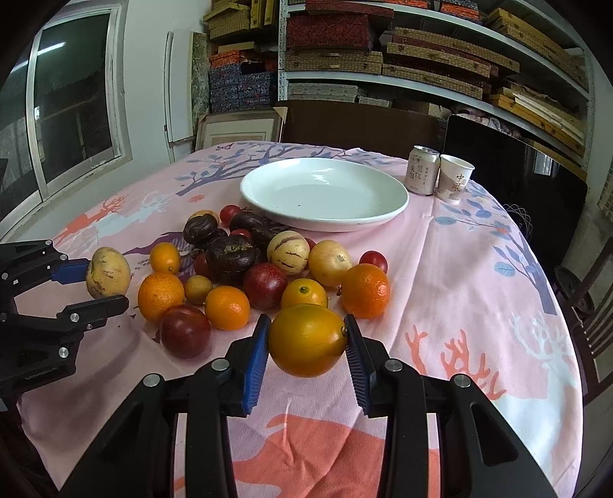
Report the depth value at the spot at x=374, y=392. Report lengths in m. Seen from the camera, the spot at x=374, y=392 lies at a depth of 0.066 m.
From this vantage point, how far off is the spot at x=355, y=60? Report lengths in m. The camera's distance to the spot at x=355, y=60 comes out to 0.854 m.
Looking at this photo, what's the depth of the spot at x=474, y=114? Report lengths in m. Measured from the camera, the spot at x=474, y=114 is 0.824 m away.
whether the spot at x=386, y=133 is farther from the viewer than the spot at x=123, y=299 Yes
Taking depth into account, what's the distance between the spot at x=123, y=299 and the spot at x=355, y=60? Report lengths in m. Taking depth into account, the spot at x=123, y=299 and the spot at x=355, y=60 are 1.322 m apart.
The spot at x=471, y=196 — depth? Report lengths in m. Along the camera's viewing axis, the spot at x=471, y=196 is 0.413 m out.
Next, the distance between the spot at x=386, y=133 and the spot at x=374, y=392. Report lengths in m. The distance from the spot at x=386, y=133 to the spot at x=374, y=392 is 1.243 m.
